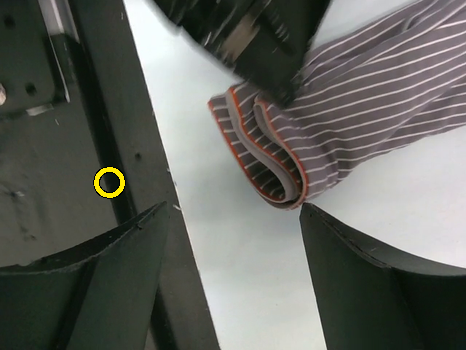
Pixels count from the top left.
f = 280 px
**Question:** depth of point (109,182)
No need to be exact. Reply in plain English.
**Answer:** Point (109,182) has a depth from the camera of 19 cm.

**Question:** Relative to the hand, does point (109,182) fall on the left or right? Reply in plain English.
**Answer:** Point (109,182) is positioned to the gripper's left.

